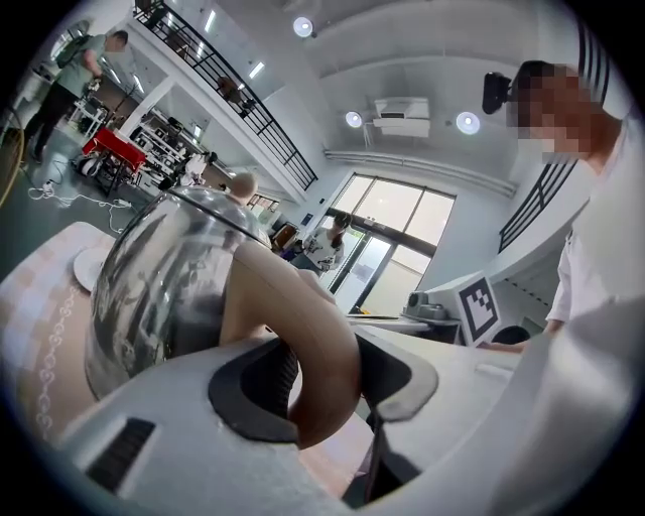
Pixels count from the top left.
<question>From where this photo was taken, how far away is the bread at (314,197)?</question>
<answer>I can't tell, because I don't see any bread.</answer>
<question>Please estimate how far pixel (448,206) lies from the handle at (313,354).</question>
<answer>roughly 4.91 meters</answer>
